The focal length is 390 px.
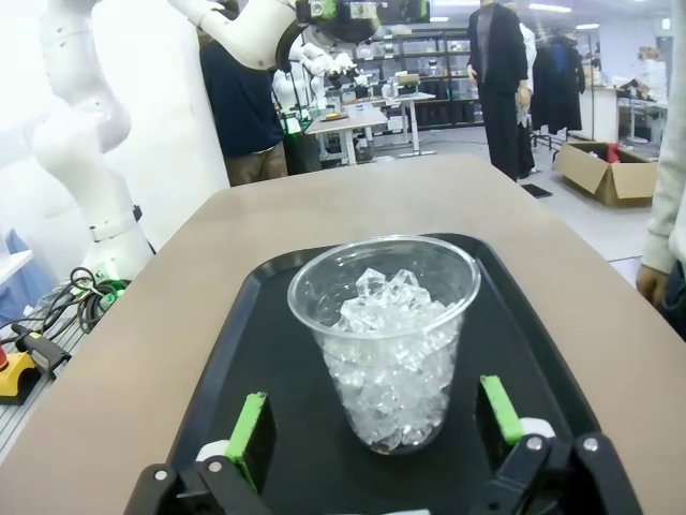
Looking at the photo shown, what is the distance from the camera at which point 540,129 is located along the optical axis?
421.3 centimetres

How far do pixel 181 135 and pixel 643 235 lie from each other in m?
2.944

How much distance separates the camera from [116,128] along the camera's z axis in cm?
67.0

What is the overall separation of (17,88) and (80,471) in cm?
233.3

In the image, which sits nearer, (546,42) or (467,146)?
(546,42)

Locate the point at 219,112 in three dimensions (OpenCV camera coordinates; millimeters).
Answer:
(-577, -805, 1822)

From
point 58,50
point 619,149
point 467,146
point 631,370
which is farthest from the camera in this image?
point 467,146

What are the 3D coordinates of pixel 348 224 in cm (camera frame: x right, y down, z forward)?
(2.2, -6.1, 51.6)

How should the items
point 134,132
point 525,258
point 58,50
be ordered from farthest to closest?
1. point 134,132
2. point 58,50
3. point 525,258

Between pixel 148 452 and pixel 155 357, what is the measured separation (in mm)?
112

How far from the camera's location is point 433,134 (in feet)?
17.519

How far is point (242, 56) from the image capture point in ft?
1.745

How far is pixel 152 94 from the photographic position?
1.522 m

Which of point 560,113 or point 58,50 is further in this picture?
point 560,113

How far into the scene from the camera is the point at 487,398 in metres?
0.110

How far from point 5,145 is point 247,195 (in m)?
2.000

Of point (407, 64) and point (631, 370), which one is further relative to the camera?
point (407, 64)

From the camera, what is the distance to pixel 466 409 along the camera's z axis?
21.1 centimetres

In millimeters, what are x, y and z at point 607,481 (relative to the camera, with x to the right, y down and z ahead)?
(63, 48, 64)

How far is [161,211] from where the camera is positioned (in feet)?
5.845

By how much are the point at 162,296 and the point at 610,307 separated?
0.460 m

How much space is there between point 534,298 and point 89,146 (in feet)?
2.370

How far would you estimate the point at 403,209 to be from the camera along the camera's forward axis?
1.736 ft
